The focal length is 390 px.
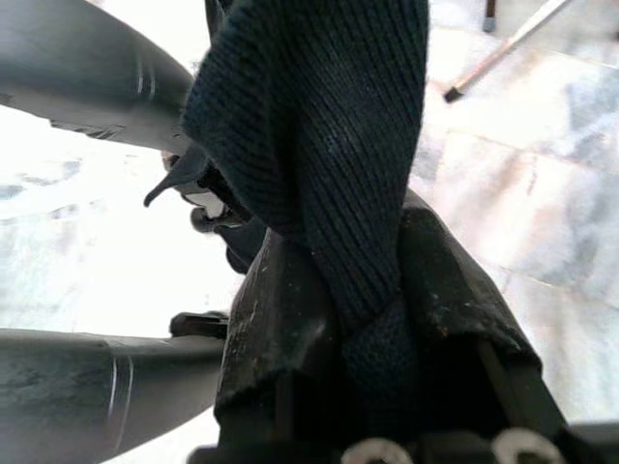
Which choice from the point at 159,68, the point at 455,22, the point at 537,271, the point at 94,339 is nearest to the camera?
the point at 94,339

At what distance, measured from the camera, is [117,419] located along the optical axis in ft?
0.83

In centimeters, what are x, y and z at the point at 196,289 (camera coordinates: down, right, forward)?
(13.7, -24.1, 83.8)

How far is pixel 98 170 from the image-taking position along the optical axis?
3.038 ft

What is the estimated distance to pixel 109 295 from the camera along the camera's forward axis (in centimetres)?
86.0

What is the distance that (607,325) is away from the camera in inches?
30.44

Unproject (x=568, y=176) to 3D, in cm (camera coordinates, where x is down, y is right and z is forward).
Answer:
(-10.8, 57.1, 85.2)

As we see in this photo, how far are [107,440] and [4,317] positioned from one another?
83.6 centimetres

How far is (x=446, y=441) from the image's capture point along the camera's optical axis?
62 mm

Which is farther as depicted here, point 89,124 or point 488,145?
point 488,145

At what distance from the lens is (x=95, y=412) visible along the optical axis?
240 mm

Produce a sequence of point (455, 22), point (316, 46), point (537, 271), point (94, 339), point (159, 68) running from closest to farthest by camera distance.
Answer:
point (316, 46), point (94, 339), point (159, 68), point (537, 271), point (455, 22)

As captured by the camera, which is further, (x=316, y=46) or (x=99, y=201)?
(x=99, y=201)

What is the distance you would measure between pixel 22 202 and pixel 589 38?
55.50 inches

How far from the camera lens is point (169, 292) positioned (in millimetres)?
845

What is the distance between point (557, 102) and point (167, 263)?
96.1cm

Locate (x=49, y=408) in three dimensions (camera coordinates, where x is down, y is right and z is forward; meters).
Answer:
(0.104, -0.146, 0.219)

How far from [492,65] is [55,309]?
1098 millimetres

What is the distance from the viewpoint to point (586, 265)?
0.80m

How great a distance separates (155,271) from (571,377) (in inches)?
34.65

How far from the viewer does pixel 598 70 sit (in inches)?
35.81

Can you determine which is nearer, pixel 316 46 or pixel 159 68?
pixel 316 46

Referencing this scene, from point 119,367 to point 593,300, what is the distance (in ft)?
2.89
